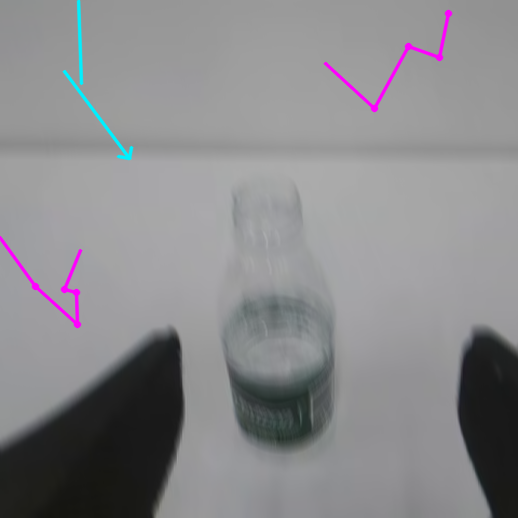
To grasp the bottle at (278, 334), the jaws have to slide left.
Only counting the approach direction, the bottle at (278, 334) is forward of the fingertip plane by 10.8cm.
